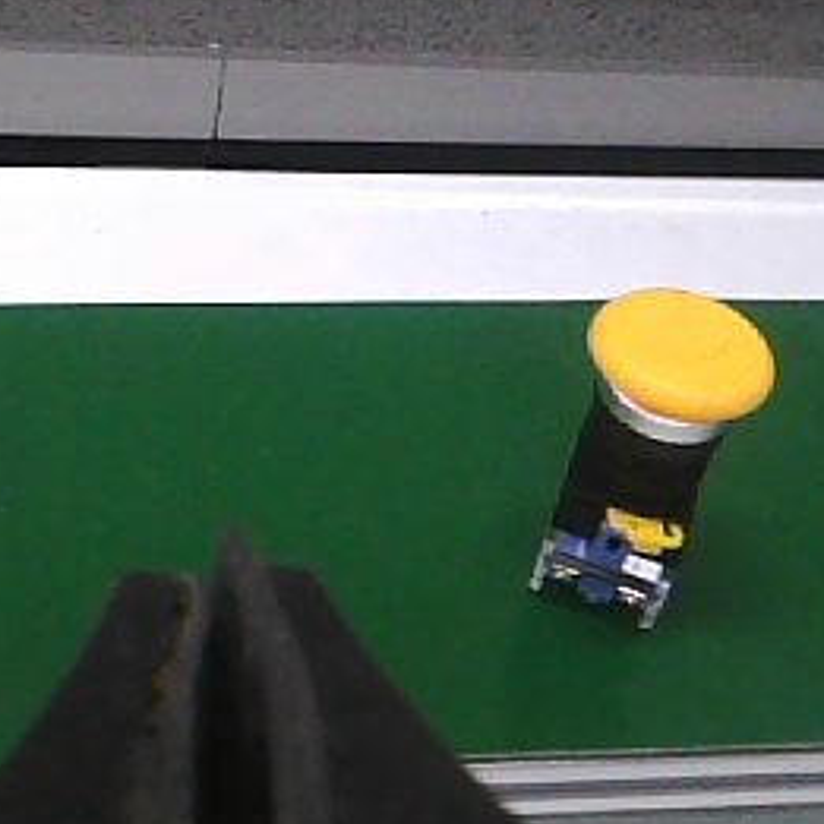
how far away is the yellow button located at (x=677, y=352) from the camera in this shot
(in inches) Answer: 12.8in
Quick one: is the yellow button located at (x=677, y=352) under 0.6in wide? Reply YES or NO. Answer: NO
